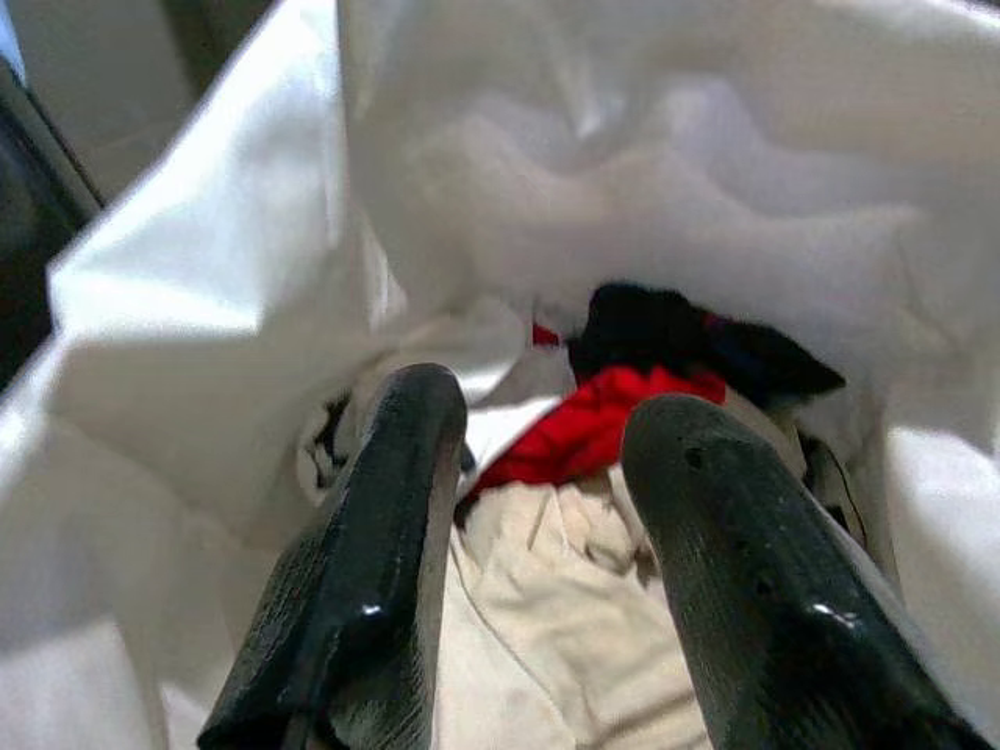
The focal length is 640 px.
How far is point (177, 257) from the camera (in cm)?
19.4
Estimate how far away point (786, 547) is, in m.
0.062
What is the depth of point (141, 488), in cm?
23.7
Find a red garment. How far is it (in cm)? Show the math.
Location: (574, 441)
Edges: (474, 493), (677, 377)
Span in pixels = √((677 − 474)² + (493 − 377)²) = 234 px
Real span ≈ 14.5 cm
Distance = focal length × real span ÷ span in pixels = 640 × 14.5 ÷ 234 = 39.7 cm
